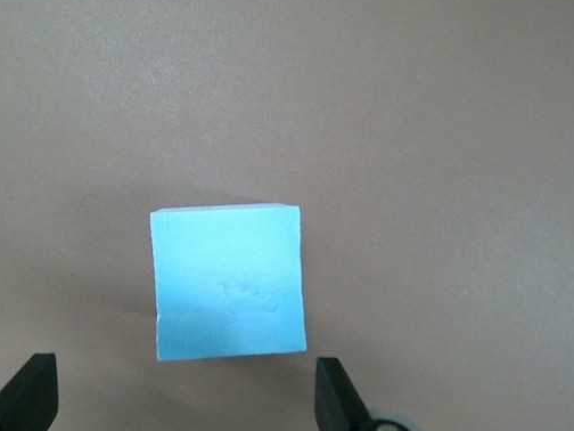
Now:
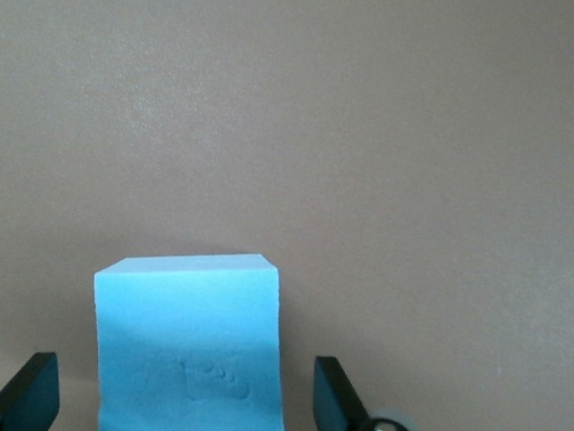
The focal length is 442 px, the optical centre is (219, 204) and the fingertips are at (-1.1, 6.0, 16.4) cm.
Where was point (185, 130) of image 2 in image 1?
[199, 86]
